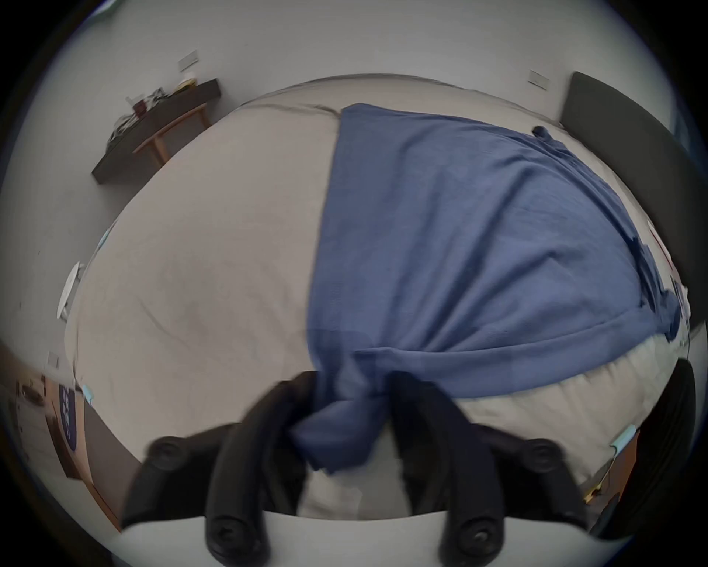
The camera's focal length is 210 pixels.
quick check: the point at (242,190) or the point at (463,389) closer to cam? The point at (463,389).
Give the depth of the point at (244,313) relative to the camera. Approximately 133 millimeters.
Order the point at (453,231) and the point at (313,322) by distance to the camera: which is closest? The point at (313,322).
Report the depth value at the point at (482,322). Approximately 148 millimeters.
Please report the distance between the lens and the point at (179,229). Approximately 194 millimeters.
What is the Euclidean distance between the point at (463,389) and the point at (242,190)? Approximately 303 millimeters.
